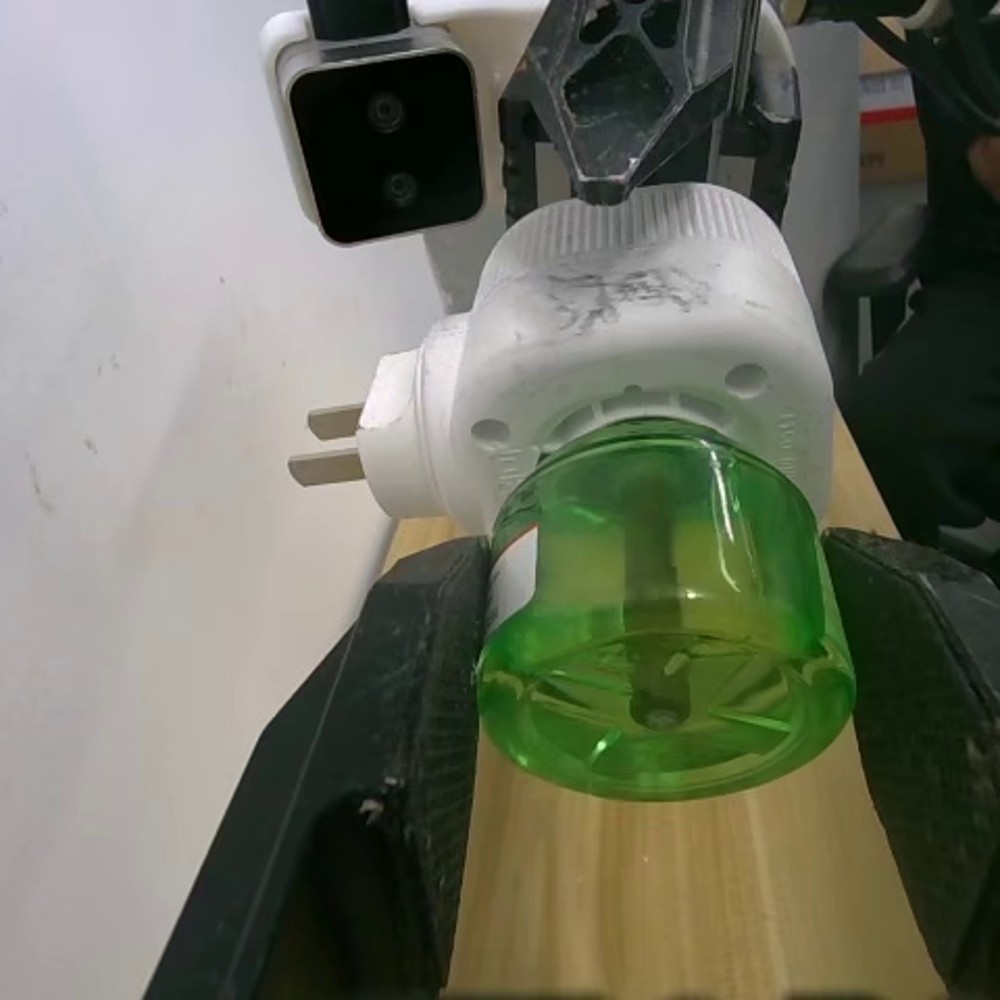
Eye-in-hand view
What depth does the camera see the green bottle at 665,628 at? 3.0 inches
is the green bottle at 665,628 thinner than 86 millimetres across Yes
